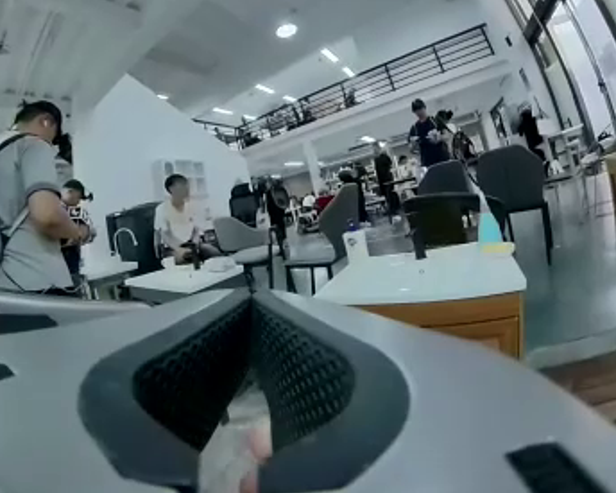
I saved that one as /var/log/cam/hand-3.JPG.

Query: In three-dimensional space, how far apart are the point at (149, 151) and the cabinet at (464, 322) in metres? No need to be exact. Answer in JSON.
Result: {"estimate_m": 4.2}
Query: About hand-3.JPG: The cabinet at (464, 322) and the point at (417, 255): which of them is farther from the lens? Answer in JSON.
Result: {"estimate": "point at (417, 255)"}
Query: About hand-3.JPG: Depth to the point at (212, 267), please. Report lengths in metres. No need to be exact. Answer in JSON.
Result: {"estimate_m": 1.5}
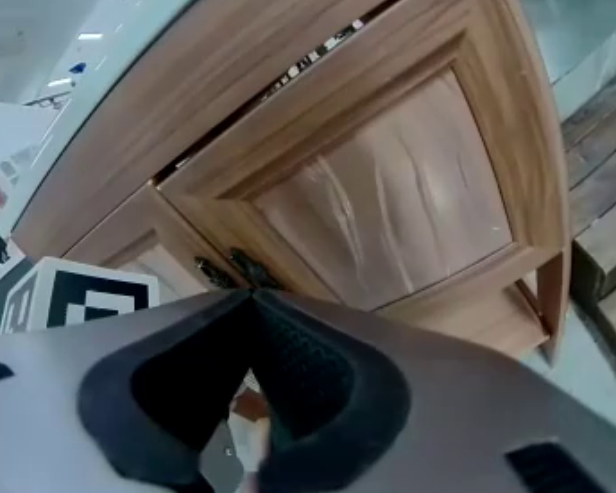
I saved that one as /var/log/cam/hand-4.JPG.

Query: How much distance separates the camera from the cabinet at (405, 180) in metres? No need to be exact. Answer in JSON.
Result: {"estimate_m": 0.2}
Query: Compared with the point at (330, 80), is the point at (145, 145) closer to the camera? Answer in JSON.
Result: {"estimate": false}
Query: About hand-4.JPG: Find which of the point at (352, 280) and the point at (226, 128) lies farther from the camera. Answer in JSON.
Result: {"estimate": "point at (352, 280)"}
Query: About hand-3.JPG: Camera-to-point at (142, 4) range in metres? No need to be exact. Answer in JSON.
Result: {"estimate_m": 1.2}
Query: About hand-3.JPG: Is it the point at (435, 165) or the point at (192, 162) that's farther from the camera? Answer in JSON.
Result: {"estimate": "point at (192, 162)"}
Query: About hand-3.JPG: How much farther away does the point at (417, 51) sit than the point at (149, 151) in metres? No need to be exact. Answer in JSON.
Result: {"estimate_m": 1.7}
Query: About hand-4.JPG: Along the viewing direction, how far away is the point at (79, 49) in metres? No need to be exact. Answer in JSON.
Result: {"estimate_m": 4.1}
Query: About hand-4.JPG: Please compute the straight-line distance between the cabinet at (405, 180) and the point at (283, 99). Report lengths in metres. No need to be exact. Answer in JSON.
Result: {"estimate_m": 0.1}
